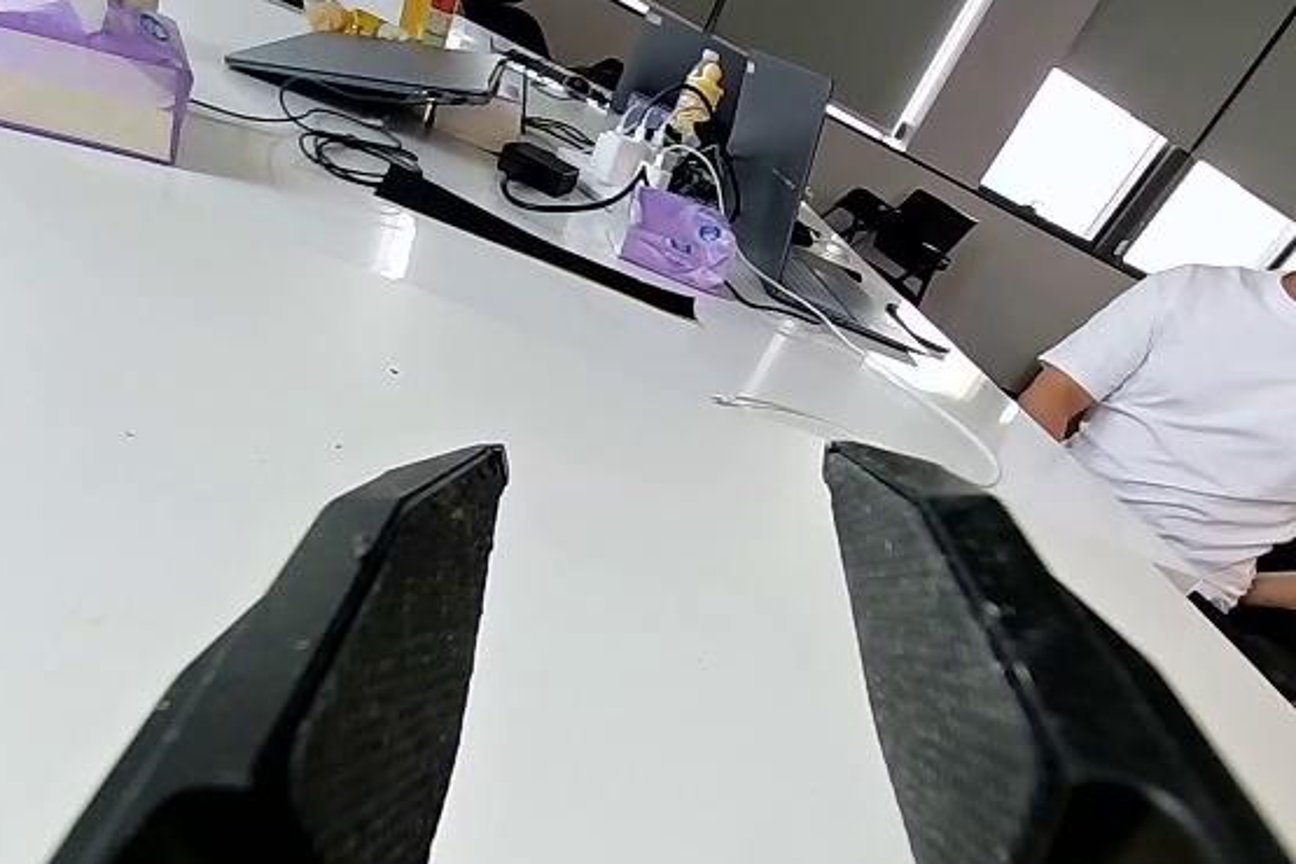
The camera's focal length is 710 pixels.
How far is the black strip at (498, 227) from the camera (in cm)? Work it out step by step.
Real size ≈ 28.2 cm
Edges: (385, 180), (691, 307)
Size in the image = √((691 − 385)² + (307 − 180)²) = 331 px
Depth = focal length × real size / size in the image = 710 × 28.2 / 331 = 60.5 cm
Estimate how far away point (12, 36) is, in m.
0.379
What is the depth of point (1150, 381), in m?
1.006
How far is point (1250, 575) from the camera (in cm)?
98.5
